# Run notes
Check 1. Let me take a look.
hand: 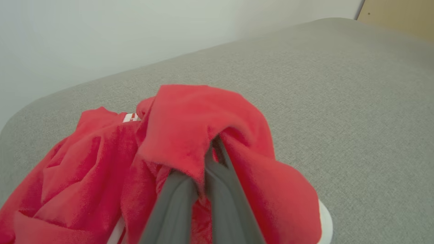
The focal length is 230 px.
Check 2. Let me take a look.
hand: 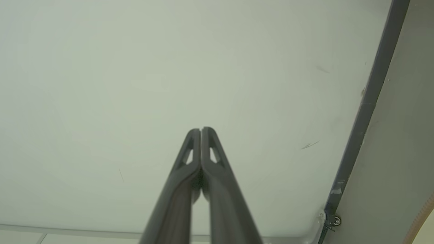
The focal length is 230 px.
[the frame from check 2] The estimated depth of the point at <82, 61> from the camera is 27.4 inches.
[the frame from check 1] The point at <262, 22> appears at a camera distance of 37.9 inches.
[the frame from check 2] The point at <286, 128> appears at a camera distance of 32.8 inches.
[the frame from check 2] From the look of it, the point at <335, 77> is 30.2 inches from the camera.
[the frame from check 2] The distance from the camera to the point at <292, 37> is 28.0 inches.
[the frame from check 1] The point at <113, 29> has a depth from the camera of 25.7 inches.
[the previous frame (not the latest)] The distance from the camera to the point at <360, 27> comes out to 26.8 inches.
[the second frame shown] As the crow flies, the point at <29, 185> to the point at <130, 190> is 17.8 inches.
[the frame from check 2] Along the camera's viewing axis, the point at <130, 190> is 36.3 inches out.
